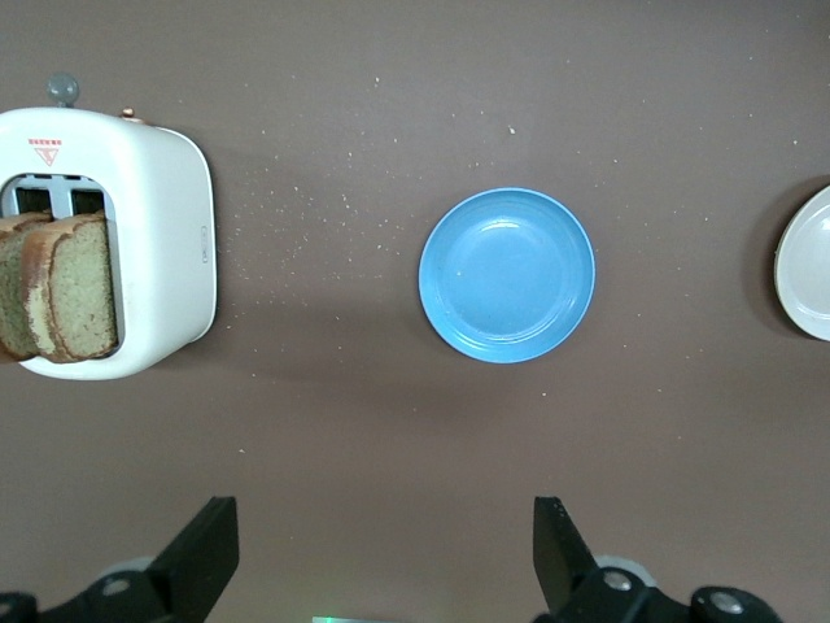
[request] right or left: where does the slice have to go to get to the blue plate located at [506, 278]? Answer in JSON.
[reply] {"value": "right"}
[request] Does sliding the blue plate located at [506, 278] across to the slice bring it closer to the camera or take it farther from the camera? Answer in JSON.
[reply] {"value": "closer"}
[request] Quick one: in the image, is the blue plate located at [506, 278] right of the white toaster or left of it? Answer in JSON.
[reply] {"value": "right"}
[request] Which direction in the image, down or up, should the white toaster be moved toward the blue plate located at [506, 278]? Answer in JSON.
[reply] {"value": "down"}
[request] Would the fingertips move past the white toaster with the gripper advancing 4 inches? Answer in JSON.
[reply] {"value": false}
